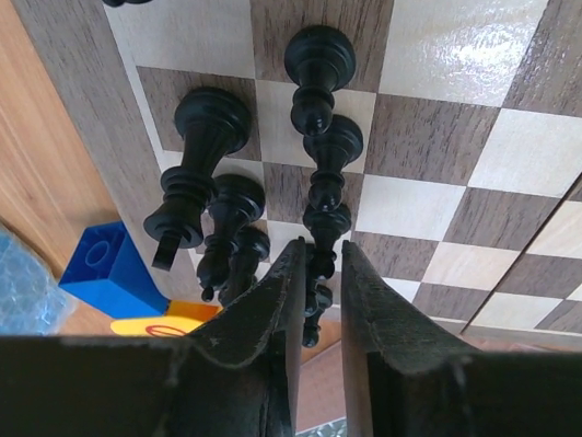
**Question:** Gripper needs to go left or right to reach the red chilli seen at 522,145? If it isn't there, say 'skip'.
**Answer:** skip

**Question:** Find the board and give the pixel. If it isn't there, say 'skip'.
**Answer:** 512,142

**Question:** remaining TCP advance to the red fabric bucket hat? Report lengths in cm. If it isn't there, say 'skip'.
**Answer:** skip

